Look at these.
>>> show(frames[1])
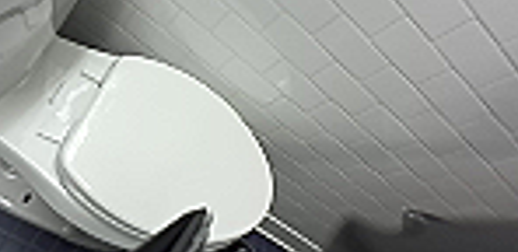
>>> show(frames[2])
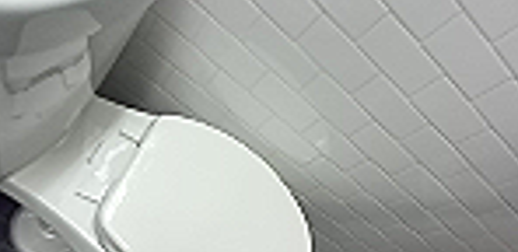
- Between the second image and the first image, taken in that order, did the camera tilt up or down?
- Down.
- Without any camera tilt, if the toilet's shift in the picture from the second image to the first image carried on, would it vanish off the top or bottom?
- Top.
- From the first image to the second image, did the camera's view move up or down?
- Up.
